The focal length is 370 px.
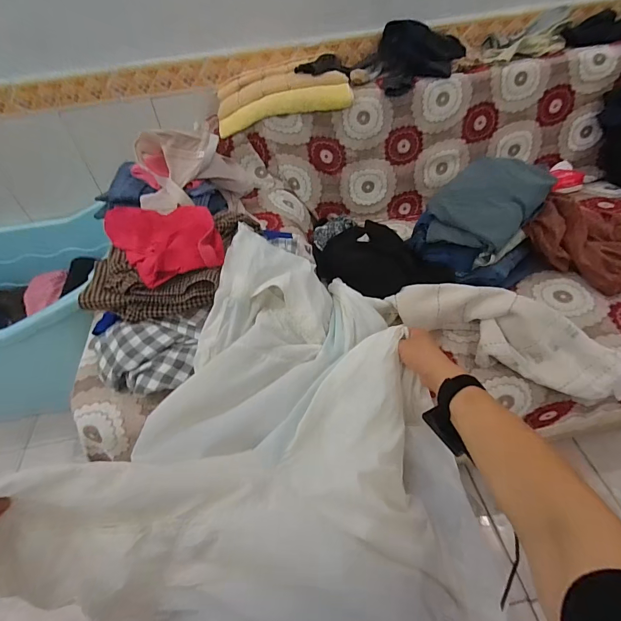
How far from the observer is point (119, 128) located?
1.10m

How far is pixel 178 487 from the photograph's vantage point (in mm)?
399

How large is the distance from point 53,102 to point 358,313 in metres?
1.03

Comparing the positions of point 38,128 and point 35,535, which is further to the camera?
point 38,128

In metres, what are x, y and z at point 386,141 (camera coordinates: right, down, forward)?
(0.210, -0.467, 1.031)

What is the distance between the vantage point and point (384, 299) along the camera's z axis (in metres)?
0.71

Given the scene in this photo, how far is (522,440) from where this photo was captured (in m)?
0.36

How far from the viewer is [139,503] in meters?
0.39

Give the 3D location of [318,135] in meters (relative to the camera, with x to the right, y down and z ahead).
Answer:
(0.021, -0.469, 0.996)

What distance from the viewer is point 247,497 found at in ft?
1.38

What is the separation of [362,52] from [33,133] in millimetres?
965

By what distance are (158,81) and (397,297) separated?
89.5 cm

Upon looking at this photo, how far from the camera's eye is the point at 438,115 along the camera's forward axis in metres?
1.02

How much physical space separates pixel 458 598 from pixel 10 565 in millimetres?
484

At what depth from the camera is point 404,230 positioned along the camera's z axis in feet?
3.41

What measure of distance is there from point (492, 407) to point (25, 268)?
1.52m

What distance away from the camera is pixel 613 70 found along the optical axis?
103.8 centimetres

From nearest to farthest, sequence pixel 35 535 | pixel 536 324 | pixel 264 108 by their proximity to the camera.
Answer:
pixel 35 535, pixel 536 324, pixel 264 108

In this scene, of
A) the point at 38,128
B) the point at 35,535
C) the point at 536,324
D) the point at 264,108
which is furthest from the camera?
the point at 38,128

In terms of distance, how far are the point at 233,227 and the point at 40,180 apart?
900mm

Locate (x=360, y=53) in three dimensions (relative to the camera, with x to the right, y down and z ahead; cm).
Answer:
(14.2, -72.9, 105.8)

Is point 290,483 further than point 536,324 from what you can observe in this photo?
No

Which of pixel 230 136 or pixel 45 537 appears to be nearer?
pixel 45 537
